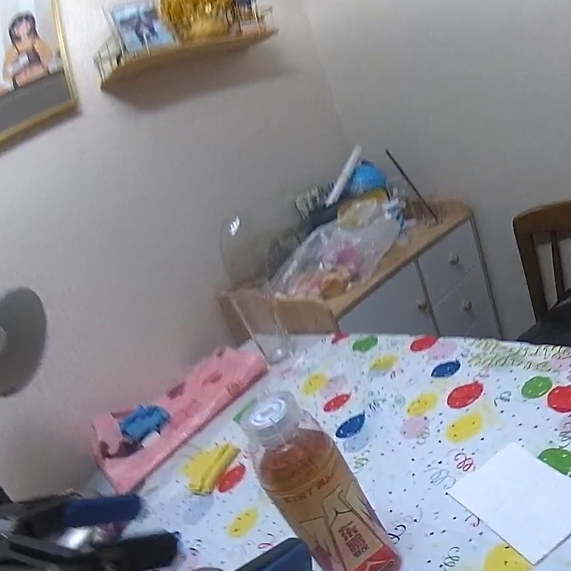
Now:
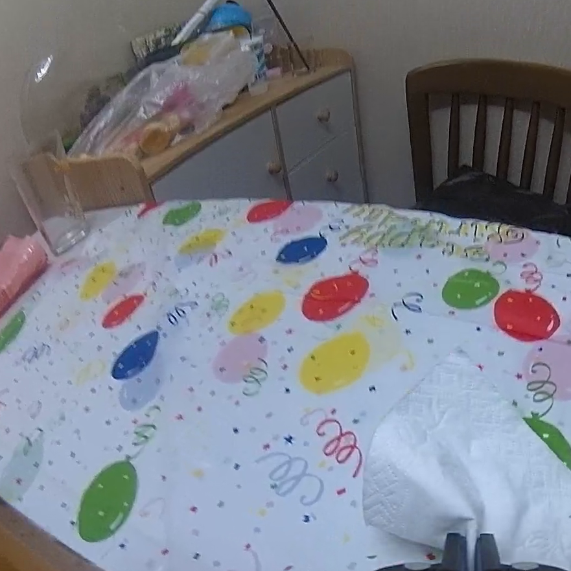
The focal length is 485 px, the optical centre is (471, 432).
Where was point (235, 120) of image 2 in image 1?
[390, 270]
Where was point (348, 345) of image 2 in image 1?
[471, 419]
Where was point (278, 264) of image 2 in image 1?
[432, 378]
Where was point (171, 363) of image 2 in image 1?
[374, 430]
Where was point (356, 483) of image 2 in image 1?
[470, 478]
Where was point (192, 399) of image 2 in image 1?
[388, 446]
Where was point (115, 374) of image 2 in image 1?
[338, 435]
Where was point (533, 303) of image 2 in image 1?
[569, 392]
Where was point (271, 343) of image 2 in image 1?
[431, 420]
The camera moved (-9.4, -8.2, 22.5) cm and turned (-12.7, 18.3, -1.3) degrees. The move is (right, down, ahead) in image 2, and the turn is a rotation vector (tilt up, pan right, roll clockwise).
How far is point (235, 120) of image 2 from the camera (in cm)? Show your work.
Same point in image 1: (390, 270)
Lens distortion: too large to triangulate
Depth ≈ 51.4 cm
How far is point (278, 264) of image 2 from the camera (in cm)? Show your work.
Same point in image 1: (432, 378)
Lens distortion: too large to triangulate
Depth ≈ 31.6 cm
